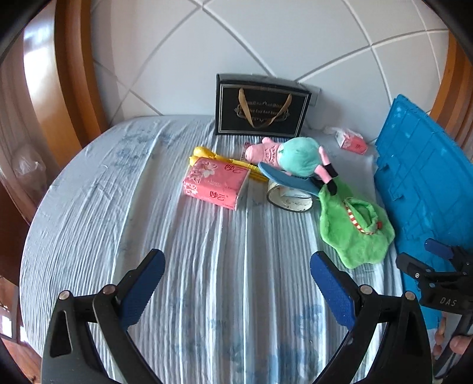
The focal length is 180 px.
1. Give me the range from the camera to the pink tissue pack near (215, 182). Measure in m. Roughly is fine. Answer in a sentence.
The pink tissue pack near (215, 182) lies at roughly 0.33 m from the camera.
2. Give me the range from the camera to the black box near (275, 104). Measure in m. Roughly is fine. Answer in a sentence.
The black box near (275, 104) lies at roughly 0.45 m from the camera.
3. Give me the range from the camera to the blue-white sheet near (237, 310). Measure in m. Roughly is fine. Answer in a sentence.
The blue-white sheet near (237, 310) lies at roughly 0.24 m from the camera.
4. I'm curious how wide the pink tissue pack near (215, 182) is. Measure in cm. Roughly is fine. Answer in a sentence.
The true width of the pink tissue pack near (215, 182) is 11 cm.
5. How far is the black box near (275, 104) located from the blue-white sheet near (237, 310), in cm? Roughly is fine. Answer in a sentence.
Going straight from the black box near (275, 104) to the blue-white sheet near (237, 310) covers 49 cm.
